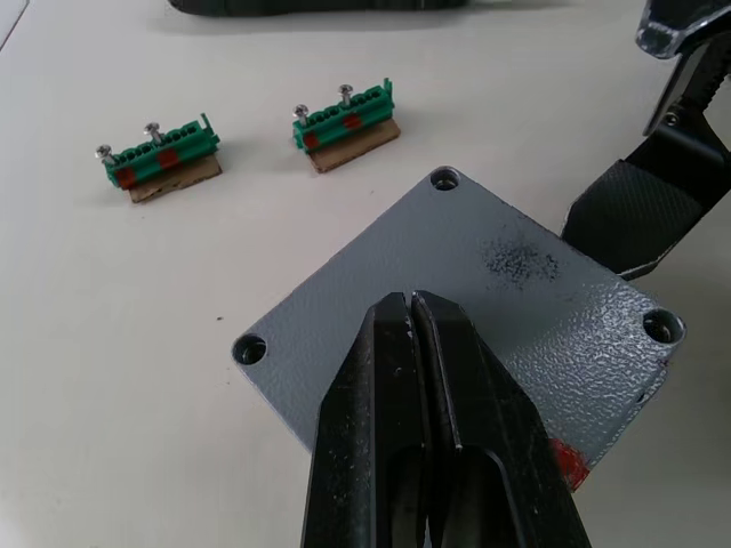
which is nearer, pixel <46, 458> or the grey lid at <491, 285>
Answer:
grey lid at <491, 285>
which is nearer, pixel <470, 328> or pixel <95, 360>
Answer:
pixel <470, 328>
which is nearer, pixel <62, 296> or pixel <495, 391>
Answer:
pixel <495, 391>
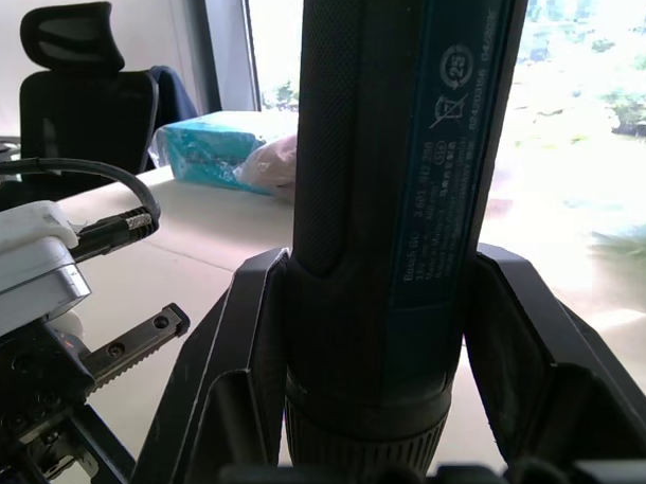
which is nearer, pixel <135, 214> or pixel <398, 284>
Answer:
pixel <398, 284>
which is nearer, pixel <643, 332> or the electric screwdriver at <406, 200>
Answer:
electric screwdriver at <406, 200>
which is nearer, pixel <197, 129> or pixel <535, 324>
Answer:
pixel <535, 324>
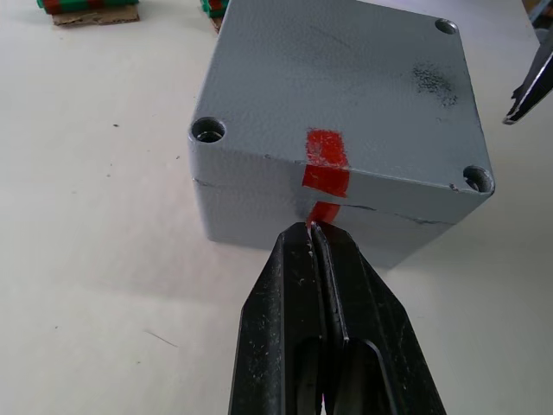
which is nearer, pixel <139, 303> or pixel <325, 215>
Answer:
pixel <325, 215>
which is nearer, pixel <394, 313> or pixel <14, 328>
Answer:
pixel <394, 313>
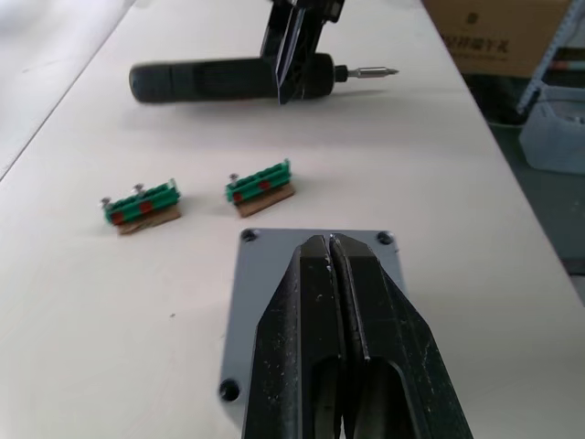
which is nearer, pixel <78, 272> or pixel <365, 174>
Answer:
pixel <78, 272>
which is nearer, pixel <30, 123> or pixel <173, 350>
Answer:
pixel <173, 350>
